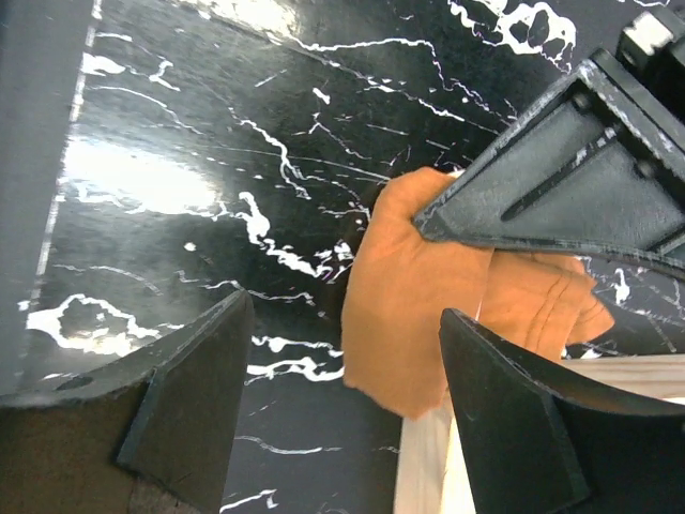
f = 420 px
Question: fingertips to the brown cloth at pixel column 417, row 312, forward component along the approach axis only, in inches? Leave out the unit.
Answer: 0.4

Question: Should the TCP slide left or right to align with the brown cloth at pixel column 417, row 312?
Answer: right

